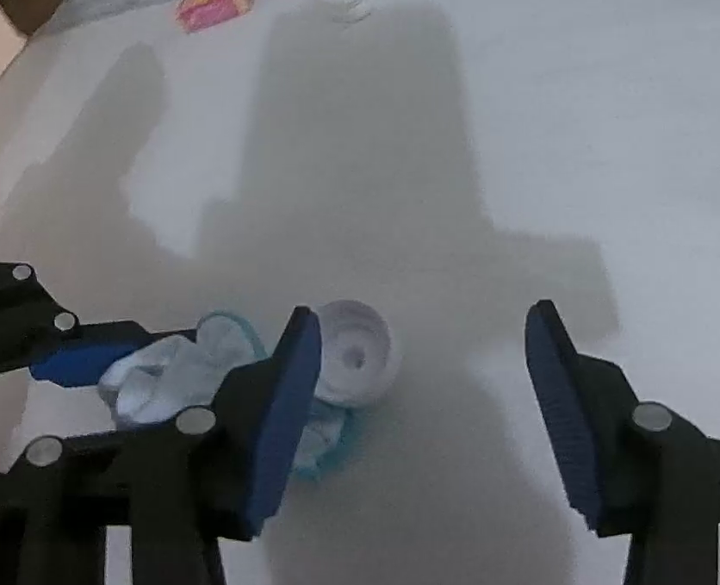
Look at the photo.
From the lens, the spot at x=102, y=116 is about 12 in away.
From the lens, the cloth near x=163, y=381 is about 6 in away.
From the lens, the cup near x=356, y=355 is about 6 in away.
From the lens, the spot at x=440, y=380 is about 6 in away.
